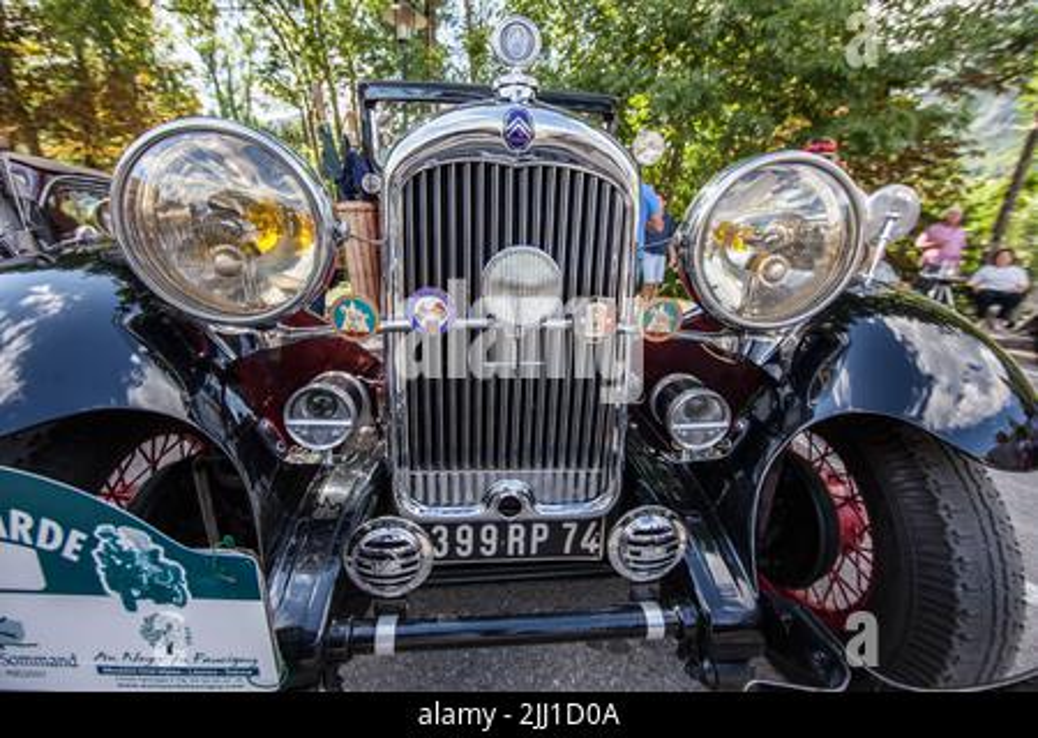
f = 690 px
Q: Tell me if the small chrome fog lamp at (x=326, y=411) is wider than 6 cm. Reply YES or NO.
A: YES
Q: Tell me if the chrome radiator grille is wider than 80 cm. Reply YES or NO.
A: NO
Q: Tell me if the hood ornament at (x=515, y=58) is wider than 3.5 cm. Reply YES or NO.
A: YES
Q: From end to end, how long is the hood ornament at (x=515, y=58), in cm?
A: 14.0 cm
